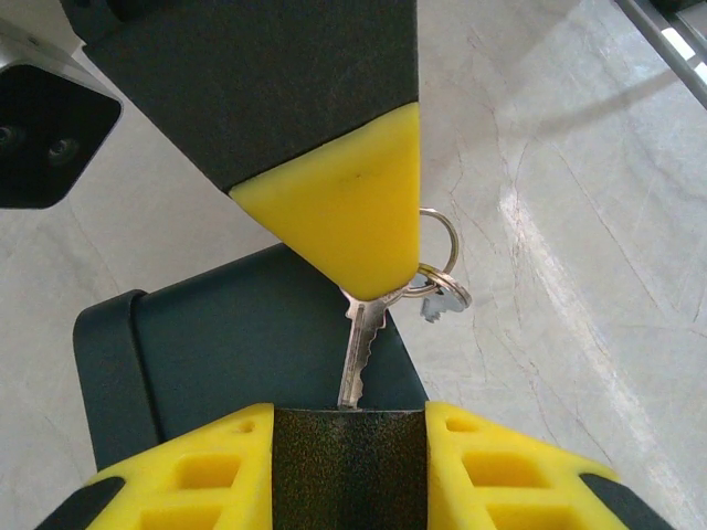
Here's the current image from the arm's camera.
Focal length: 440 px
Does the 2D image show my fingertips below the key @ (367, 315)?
yes
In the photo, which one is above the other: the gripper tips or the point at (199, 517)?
the gripper tips
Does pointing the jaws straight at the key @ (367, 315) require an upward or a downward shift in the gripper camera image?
up
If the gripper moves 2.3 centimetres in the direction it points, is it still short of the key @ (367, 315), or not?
no
